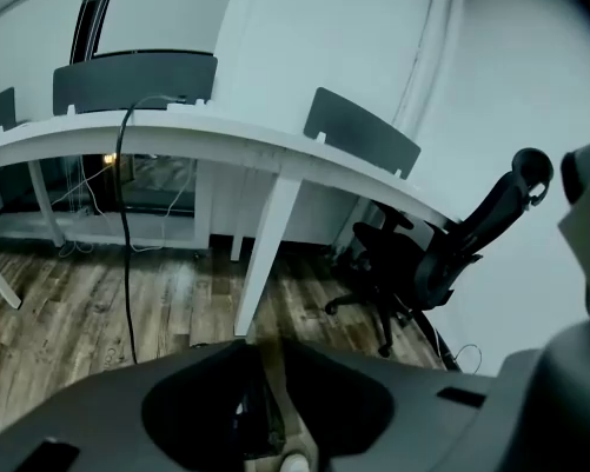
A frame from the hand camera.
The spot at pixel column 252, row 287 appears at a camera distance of 496 millimetres.
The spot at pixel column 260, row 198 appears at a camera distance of 1027 millimetres.
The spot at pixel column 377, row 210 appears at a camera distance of 1252 millimetres.
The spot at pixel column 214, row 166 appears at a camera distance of 789 millimetres.
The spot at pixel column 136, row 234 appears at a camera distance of 835 millimetres.
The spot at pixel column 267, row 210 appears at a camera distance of 375 millimetres.
